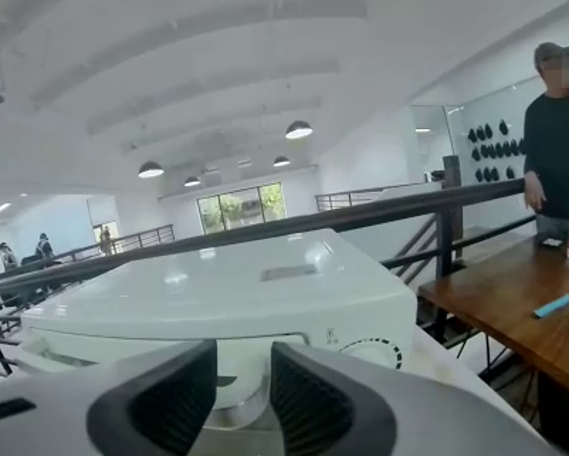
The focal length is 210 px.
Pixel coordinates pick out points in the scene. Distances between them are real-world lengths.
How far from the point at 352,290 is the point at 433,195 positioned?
813 millimetres

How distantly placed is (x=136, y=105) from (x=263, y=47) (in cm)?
258.9

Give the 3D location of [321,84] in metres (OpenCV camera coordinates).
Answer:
(0.875, -3.068, 4.194)

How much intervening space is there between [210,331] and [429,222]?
2.854 m

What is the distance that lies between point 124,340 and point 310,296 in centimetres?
13.2

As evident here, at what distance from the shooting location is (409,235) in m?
2.371

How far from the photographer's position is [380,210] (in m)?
0.724

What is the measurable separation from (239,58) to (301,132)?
1.691 metres

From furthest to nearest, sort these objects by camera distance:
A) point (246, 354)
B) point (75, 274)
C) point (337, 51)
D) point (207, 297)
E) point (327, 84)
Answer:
1. point (327, 84)
2. point (337, 51)
3. point (75, 274)
4. point (207, 297)
5. point (246, 354)

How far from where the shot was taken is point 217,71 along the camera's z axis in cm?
320.3

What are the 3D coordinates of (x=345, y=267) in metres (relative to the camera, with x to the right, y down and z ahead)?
(0.045, 0.029, 0.156)

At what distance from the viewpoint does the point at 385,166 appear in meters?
3.758

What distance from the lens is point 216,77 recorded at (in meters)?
3.339

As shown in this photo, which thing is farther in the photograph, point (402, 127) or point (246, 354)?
point (402, 127)

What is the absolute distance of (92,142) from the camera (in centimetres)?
346.4

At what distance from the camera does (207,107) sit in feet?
13.271

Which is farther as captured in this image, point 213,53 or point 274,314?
point 213,53

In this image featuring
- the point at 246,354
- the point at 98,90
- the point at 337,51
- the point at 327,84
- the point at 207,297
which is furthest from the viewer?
the point at 327,84

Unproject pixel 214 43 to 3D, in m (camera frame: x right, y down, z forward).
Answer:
(-0.922, -2.804, 2.543)

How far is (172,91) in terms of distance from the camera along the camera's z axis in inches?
129.31

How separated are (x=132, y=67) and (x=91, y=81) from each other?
715 mm

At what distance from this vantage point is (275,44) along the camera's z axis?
2.901 metres

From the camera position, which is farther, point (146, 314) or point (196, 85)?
point (196, 85)
